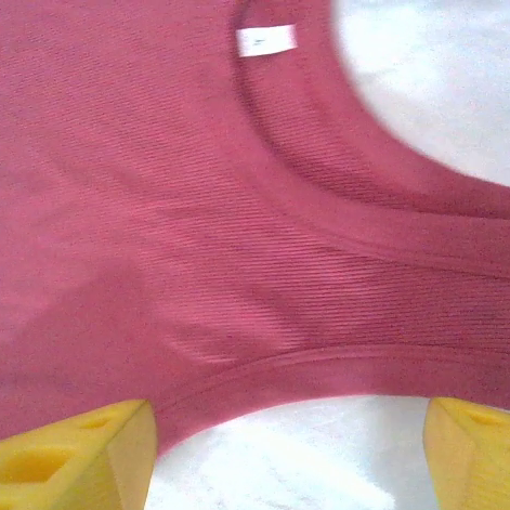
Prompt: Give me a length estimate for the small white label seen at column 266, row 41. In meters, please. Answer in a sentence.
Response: Judging from the image, the small white label seen at column 266, row 41 is about 0.024 meters long.

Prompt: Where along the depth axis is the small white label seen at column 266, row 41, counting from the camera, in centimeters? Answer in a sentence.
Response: The range from the camera to the small white label seen at column 266, row 41 is 17.6 centimeters.

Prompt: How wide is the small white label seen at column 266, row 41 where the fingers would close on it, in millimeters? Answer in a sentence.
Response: The estimated width of the small white label seen at column 266, row 41 is 12 millimeters.

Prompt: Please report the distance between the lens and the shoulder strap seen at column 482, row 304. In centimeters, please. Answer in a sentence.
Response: The camera is separated from the shoulder strap seen at column 482, row 304 by 15.2 centimeters.

